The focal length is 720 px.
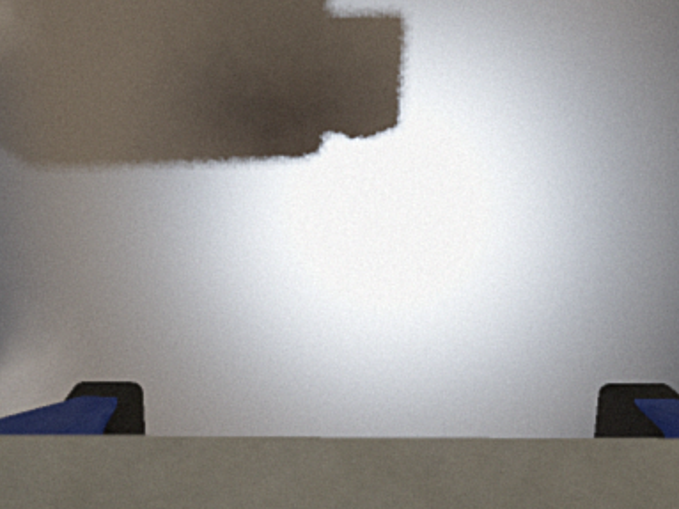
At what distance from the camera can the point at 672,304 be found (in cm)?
25.7

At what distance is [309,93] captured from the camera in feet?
0.745

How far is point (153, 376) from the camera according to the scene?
0.809ft

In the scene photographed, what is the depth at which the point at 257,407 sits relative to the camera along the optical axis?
0.253 metres

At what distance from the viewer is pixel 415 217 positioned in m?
0.241

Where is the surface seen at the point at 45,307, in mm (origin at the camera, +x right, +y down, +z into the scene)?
(-100, 18, 237)

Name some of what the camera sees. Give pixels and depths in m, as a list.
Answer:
- bin (312, 123): 0.230 m

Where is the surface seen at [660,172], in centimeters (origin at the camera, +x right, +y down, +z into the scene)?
(10.3, -2.6, 24.5)

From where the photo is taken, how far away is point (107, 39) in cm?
21.7

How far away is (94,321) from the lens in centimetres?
24.0

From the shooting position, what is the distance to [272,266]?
24.0 cm
